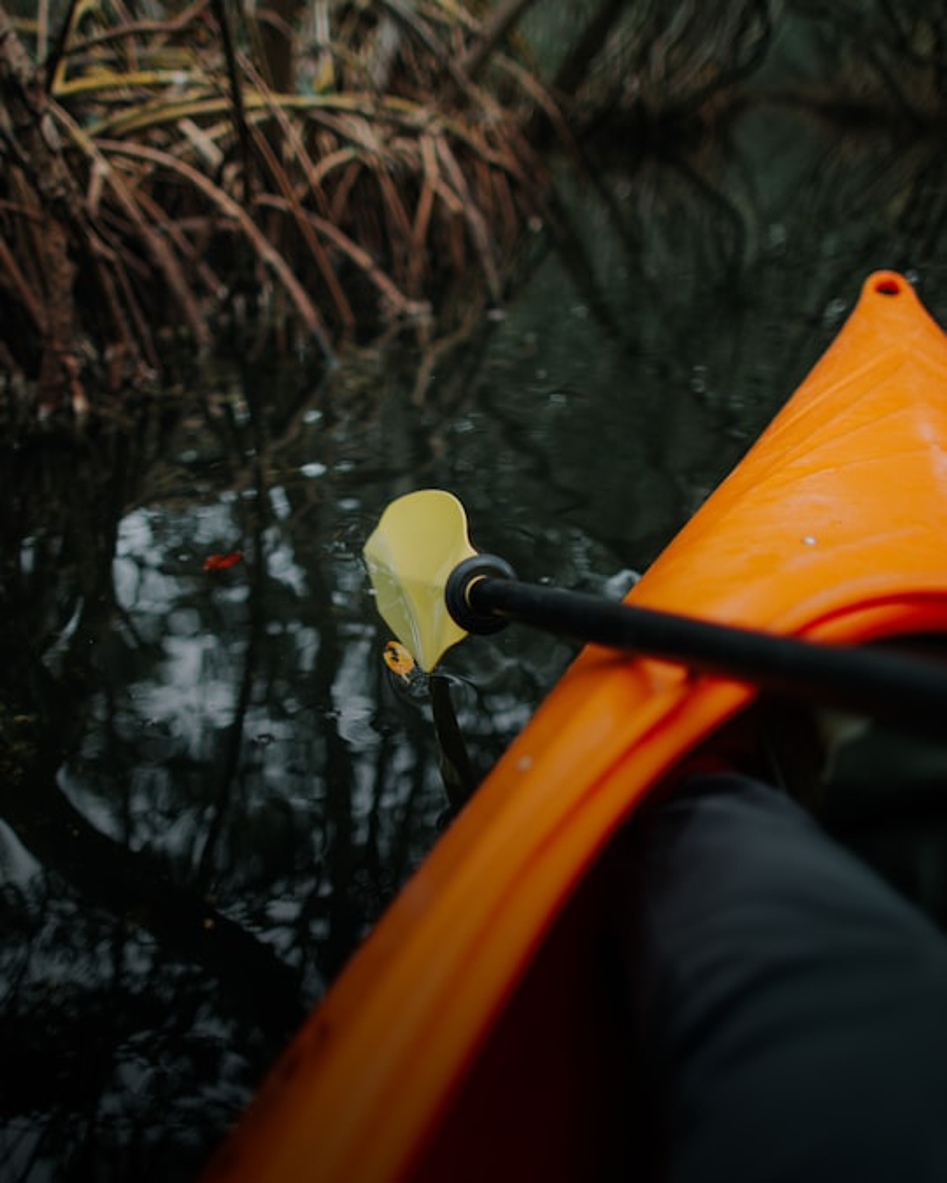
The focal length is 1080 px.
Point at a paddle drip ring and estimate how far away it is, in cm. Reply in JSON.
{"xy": [467, 586], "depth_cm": 93.9}
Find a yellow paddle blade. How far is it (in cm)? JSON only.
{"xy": [418, 570], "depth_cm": 109.8}
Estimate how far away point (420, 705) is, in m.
1.107
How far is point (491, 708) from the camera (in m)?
1.102
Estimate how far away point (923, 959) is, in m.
0.540
